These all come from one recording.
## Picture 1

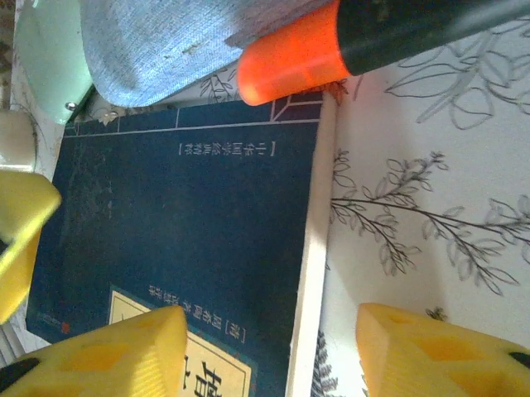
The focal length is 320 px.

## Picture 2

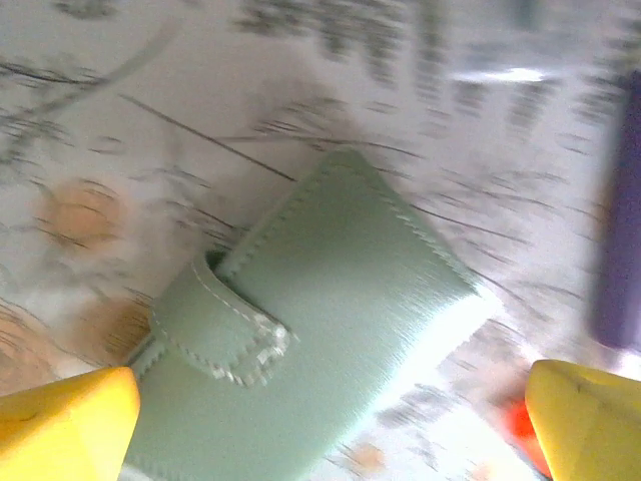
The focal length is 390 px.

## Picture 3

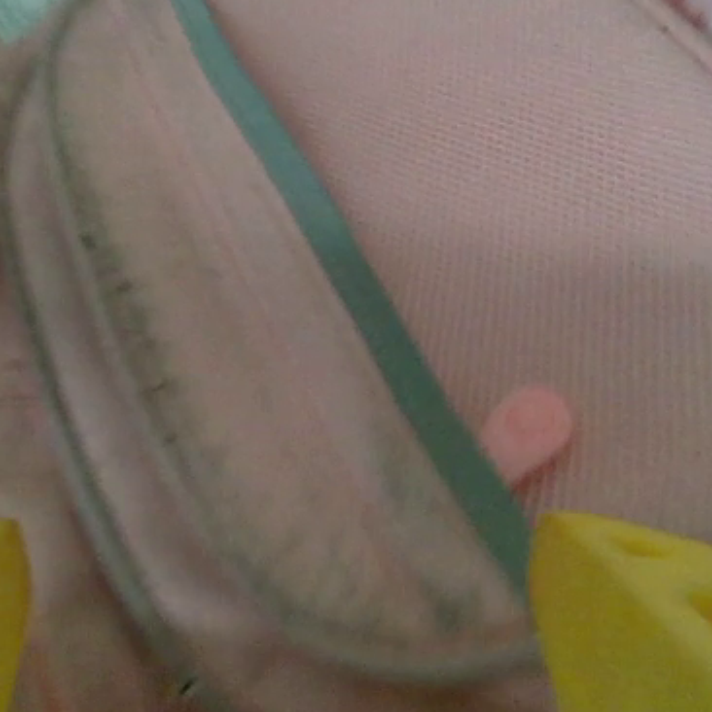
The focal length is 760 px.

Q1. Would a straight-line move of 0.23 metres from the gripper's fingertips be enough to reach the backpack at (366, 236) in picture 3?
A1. Yes

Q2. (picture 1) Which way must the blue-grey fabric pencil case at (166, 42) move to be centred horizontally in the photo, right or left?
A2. right

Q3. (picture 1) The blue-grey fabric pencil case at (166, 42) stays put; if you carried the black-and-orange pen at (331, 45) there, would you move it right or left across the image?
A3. left

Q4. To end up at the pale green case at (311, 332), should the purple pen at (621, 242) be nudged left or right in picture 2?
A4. left

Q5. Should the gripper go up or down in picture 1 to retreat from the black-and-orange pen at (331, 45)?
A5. down

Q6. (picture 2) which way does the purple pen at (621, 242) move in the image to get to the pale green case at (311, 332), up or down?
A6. down

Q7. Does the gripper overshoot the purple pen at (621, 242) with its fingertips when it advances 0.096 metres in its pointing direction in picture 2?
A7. Yes

